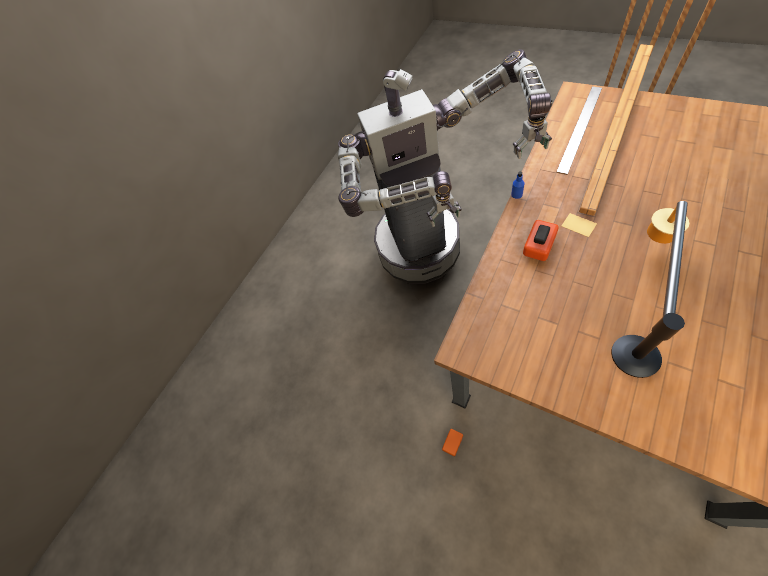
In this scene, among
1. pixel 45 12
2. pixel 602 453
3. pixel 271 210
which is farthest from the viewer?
pixel 271 210

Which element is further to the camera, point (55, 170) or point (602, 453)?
point (602, 453)

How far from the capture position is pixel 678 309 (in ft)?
5.138

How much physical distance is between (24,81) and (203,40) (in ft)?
3.026

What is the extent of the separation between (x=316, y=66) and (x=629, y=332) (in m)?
2.828

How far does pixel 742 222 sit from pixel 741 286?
1.090ft

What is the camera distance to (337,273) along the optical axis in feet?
9.710

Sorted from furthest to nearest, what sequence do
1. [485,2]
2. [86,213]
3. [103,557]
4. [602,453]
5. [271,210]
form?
[485,2] → [271,210] → [103,557] → [602,453] → [86,213]

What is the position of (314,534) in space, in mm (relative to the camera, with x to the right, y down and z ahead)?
(-379, 1344, 2136)

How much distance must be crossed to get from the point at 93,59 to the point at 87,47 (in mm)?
47

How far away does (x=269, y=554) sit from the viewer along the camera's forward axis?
212.8cm

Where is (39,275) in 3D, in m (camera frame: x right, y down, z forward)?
(-1.632, -0.059, 1.855)

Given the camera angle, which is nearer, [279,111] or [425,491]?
[425,491]

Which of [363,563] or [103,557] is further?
[103,557]

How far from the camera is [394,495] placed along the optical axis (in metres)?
2.158

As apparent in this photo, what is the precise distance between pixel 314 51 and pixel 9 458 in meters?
3.150

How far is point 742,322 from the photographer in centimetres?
149.9

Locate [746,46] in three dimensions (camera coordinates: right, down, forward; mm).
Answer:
(3099, -2065, 3348)

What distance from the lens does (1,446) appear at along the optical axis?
1.951m

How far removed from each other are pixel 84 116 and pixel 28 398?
1.429m

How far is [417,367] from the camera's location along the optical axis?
2.490 metres

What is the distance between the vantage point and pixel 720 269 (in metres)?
1.615

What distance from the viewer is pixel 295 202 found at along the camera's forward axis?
334.4 centimetres
